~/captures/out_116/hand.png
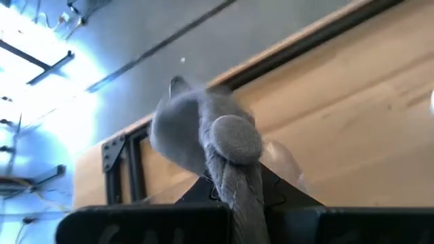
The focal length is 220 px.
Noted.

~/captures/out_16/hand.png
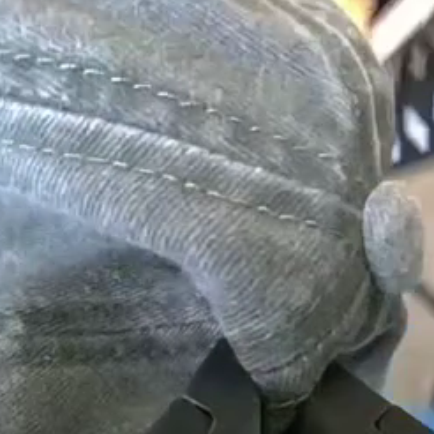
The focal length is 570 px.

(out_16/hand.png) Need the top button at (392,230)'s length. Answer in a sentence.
It measures roughly 2.0 centimeters.

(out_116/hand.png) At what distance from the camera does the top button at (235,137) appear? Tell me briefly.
Approximately 7.3 centimeters.

